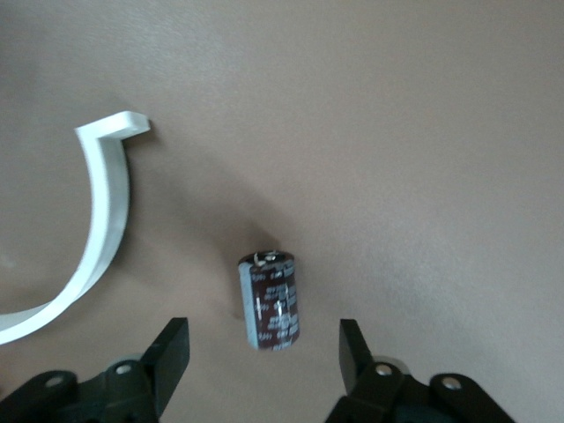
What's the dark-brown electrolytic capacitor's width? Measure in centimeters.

2.9 centimeters, roughly.

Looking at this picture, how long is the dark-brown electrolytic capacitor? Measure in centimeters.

It measures roughly 5.2 centimeters.

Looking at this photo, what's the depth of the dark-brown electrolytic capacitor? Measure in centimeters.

Maybe 17.6 centimeters.

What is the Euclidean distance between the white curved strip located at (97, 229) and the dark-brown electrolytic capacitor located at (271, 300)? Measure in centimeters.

That's roughly 9.2 centimeters.

